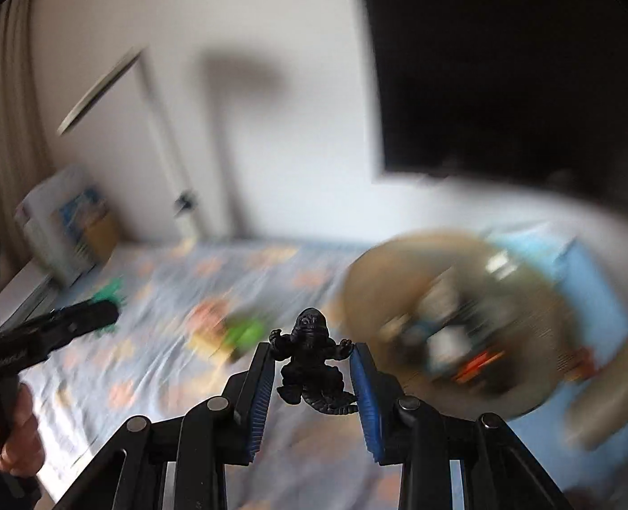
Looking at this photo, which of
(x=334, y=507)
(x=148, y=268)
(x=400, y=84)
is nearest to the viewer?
(x=334, y=507)

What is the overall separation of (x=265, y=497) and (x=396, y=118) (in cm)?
39.9

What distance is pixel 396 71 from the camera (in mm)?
240

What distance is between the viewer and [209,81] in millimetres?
389

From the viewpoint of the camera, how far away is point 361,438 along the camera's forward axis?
0.698 ft

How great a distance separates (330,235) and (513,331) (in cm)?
34.5

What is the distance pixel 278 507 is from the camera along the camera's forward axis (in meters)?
0.161

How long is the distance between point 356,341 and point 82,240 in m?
0.761

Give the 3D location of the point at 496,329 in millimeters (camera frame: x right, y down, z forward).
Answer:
(216, 82, 266)

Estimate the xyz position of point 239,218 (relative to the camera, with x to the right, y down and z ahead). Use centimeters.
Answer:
(-14.9, -7.5, 54.0)

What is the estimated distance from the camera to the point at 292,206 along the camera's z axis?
0.492 meters

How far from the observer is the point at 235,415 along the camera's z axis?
0.244 ft

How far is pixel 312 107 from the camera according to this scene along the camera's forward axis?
382 mm

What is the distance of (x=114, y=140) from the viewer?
49.8cm

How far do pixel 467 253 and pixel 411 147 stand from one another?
170 millimetres

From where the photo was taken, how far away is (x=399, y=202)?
0.432 m

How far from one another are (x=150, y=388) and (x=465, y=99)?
0.507 m

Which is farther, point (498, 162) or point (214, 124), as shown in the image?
point (214, 124)

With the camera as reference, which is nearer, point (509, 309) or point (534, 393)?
point (534, 393)

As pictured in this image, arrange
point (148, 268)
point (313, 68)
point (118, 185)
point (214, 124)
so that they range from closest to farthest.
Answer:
point (313, 68), point (214, 124), point (148, 268), point (118, 185)

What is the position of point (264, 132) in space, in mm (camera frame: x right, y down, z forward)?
(-81, -206, 425)

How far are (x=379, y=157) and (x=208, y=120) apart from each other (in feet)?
1.058

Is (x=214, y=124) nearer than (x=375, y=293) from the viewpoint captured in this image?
No
